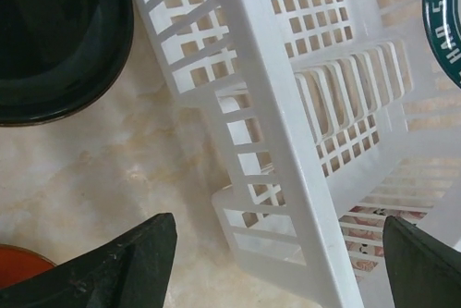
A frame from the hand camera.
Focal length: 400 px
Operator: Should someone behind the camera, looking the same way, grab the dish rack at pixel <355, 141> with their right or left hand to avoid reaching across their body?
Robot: Right.
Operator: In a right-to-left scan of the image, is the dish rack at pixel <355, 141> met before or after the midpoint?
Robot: Before.
